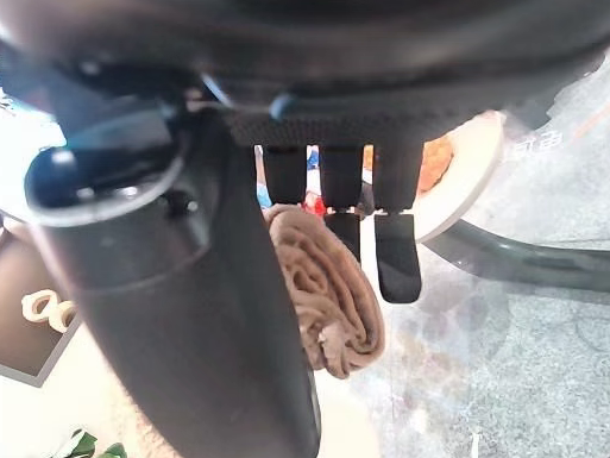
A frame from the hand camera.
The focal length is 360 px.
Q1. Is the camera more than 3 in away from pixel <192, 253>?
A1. No.

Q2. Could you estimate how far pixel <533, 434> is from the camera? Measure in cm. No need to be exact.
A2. 52

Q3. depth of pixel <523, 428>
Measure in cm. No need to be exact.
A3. 53

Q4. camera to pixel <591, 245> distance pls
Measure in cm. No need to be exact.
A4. 60

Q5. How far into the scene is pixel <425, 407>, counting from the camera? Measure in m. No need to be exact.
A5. 0.71

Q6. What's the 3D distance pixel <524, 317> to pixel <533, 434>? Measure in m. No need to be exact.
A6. 0.20

